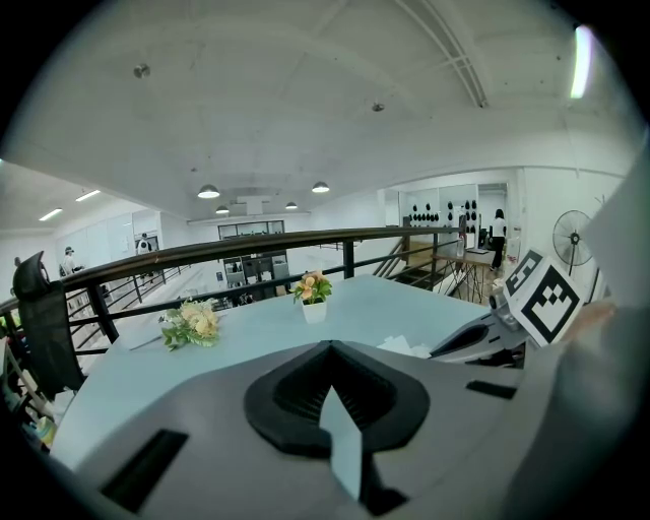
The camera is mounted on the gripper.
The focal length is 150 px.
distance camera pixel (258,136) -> 269.7 centimeters.
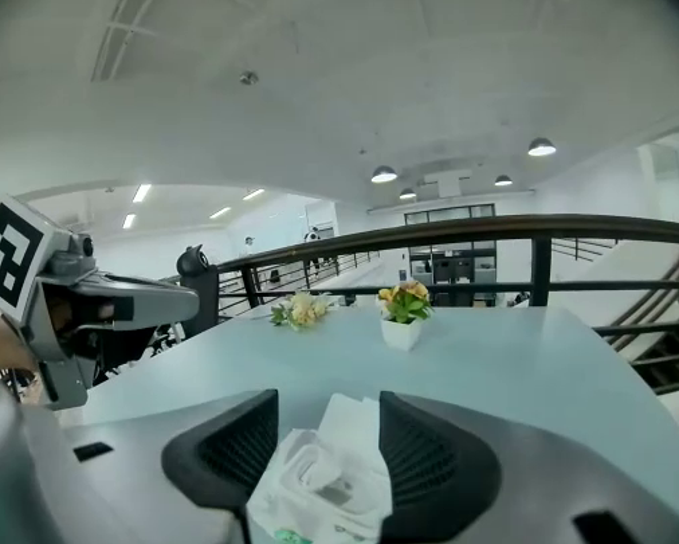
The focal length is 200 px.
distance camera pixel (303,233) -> 596.5 centimeters.
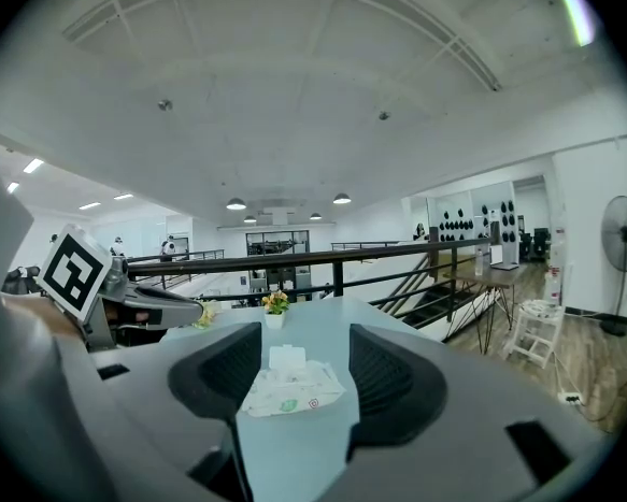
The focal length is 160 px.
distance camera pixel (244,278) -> 709.1 centimeters.
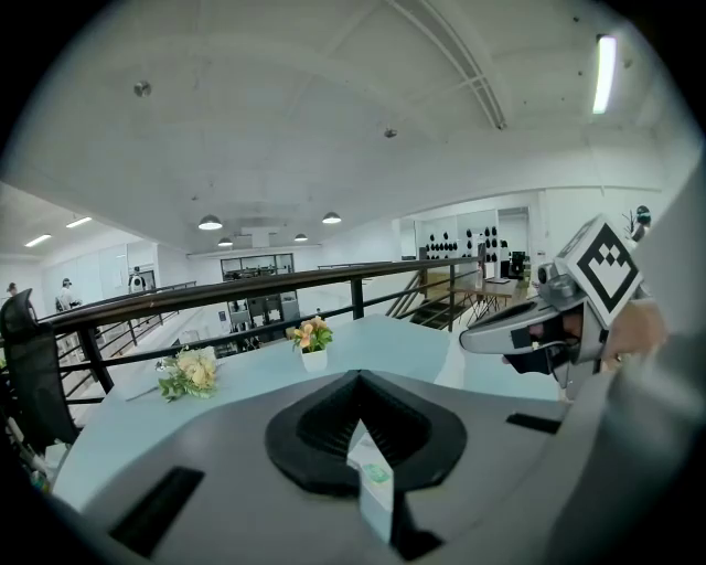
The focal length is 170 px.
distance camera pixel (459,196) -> 262.7 centimeters.
